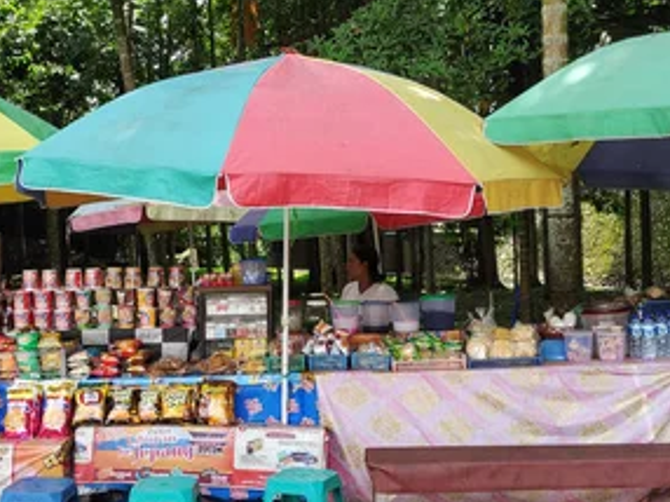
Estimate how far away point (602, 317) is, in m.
5.914
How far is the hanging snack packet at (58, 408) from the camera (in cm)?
549.6
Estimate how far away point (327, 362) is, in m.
5.629
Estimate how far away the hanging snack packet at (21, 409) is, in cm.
549.6
